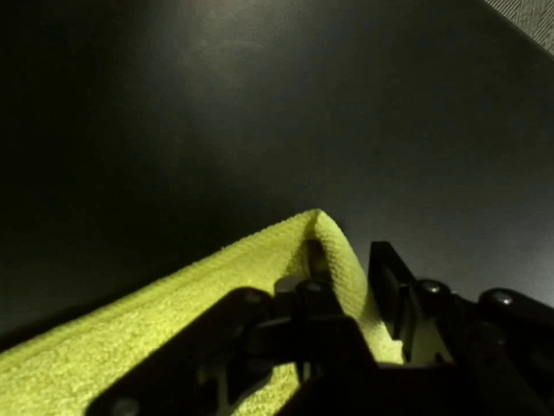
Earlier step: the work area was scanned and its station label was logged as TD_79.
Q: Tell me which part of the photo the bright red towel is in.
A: The towel is yellow, not red, and it is in the lower part of the photo.
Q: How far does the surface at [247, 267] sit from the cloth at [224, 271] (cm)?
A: 0.9 cm
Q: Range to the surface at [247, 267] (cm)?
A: 16.9 cm
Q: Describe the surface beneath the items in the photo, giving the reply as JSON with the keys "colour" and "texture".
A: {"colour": "black or dark grey", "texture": "smooth"}
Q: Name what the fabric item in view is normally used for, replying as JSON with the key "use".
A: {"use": "wiping or drying"}
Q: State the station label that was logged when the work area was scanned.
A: TD_79
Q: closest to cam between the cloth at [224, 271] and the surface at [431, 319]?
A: the surface at [431, 319]
